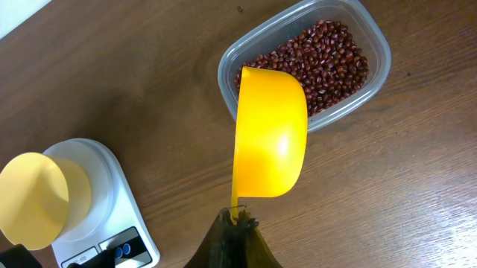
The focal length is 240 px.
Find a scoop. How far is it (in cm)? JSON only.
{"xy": [272, 112], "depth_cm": 9.7}
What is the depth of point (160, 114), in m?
0.36
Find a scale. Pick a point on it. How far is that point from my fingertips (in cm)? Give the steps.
Where the fingertips would meet: at (235, 222), depth ≈ 9.5 cm
Scale: at (112, 230), depth ≈ 33.9 cm
Forward = object depth − fingertip depth = 33.9 − 9.5 = 24.4 cm
Right of the fingertips ≈ -17.5 cm
Down from the fingertips ≈ 10.2 cm
Total distance = √(forward² + right² + down²) = √(24.4² + (-17.5)² + 10.2²) = 31.7 cm
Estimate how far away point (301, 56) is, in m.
0.27
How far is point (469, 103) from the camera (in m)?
0.27
